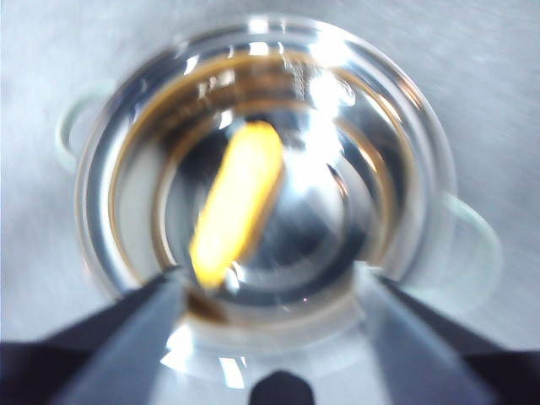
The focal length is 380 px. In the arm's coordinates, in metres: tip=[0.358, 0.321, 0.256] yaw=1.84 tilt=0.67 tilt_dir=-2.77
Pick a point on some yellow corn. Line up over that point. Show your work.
Yellow corn: pixel (240, 202)
Where the gripper would land: (294, 306)
Gap right in the image: about -0.037 m
Gap up in the image: about 0.070 m
Image right, in the arm's axes = (cos(yaw), sin(yaw)) = (cos(1.84), sin(1.84)) = (-0.266, 0.964)
Image up, in the arm's axes = (-sin(yaw), cos(yaw)) = (-0.964, -0.266)
Move = gap right * image right + gap up * image up = -0.037 * (-0.266, 0.964) + 0.070 * (-0.964, -0.266) = (-0.058, -0.054) m
Target = tip + move = (0.358, 0.321) + (-0.058, -0.054) = (0.300, 0.267) m
Length of the move = sqrt((-0.058)^2 + (-0.054)^2) = 0.079 m
Lined up before the move (within 0.02 m)? 0.079 >= 0.02, so no
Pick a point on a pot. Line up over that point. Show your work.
Pot: pixel (404, 127)
Where the gripper would land: (294, 306)
Gap right in the image: about 0.077 m
Gap up in the image: about 0.118 m
Image right, in the arm's axes = (cos(yaw), sin(yaw)) = (cos(1.84), sin(1.84)) = (-0.266, 0.964)
Image up, in the arm's axes = (-sin(yaw), cos(yaw)) = (-0.964, -0.266)
Move = gap right * image right + gap up * image up = 0.077 * (-0.266, 0.964) + 0.118 * (-0.964, -0.266) = (-0.134, 0.043) m
Target = tip + move = (0.358, 0.321) + (-0.134, 0.043) = (0.224, 0.364) m
Length of the move = sqrt((-0.134)^2 + 0.043^2) = 0.141 m
Lined up before the move (within 0.02 m)? 0.141 >= 0.02, so no
